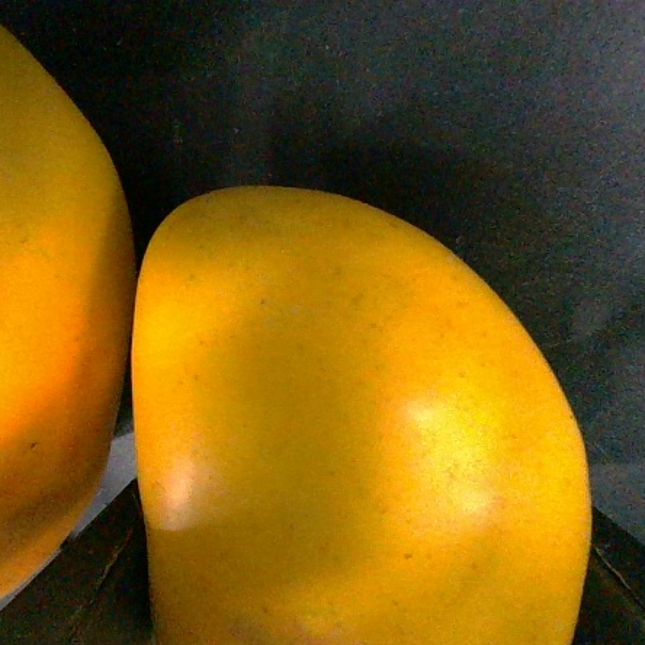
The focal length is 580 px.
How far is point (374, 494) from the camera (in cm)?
6.3
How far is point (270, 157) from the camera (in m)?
0.101
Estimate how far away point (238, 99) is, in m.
0.098
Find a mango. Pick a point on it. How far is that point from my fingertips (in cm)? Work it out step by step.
Where the fingertips would meet: pixel (345, 485), depth ≈ 10.0 cm
Mango: pixel (356, 452), depth ≈ 6.3 cm
Ahead = object depth − fingertip depth = 6.3 − 10.0 = -3.7 cm
Right of the fingertips ≈ -0.2 cm
Down from the fingertips ≈ -1.2 cm
Total distance = √(ahead² + right² + down²) = √((-3.7)² + (-0.2)² + (-1.2)²) = 3.9 cm
